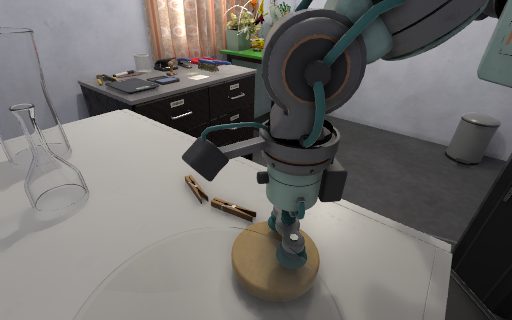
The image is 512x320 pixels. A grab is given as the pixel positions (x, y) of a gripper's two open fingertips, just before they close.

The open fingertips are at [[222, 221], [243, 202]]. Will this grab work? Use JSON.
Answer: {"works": true}

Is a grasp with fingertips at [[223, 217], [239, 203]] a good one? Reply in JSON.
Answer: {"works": true}

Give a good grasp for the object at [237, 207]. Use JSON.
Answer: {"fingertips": [[226, 218], [239, 203]]}

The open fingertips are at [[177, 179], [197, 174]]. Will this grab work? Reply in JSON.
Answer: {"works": false, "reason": "slips"}

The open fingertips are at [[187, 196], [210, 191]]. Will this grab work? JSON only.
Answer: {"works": true}

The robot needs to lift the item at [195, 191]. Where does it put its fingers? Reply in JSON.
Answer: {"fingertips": [[185, 193], [206, 186]]}

